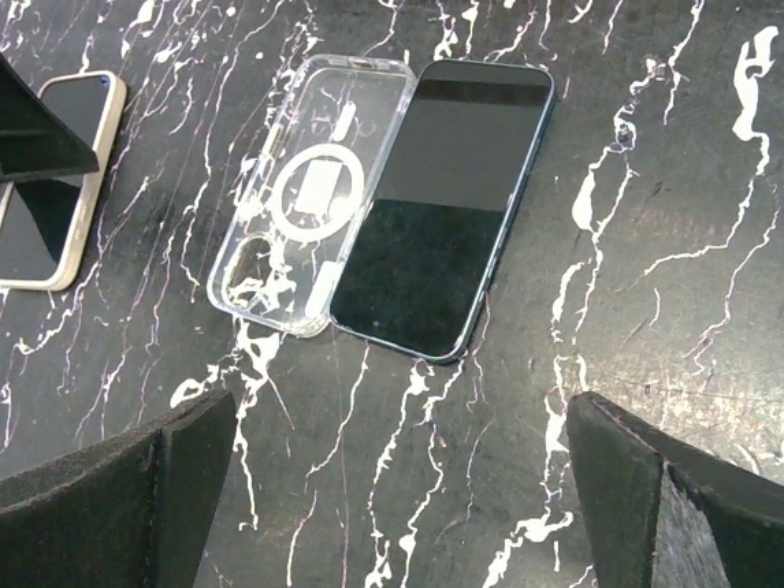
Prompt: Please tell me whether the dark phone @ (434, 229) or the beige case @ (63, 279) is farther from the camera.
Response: The beige case

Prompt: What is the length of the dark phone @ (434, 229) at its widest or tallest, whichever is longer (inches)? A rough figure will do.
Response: 6 in

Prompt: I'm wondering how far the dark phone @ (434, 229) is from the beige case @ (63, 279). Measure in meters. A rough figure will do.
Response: 0.25 m

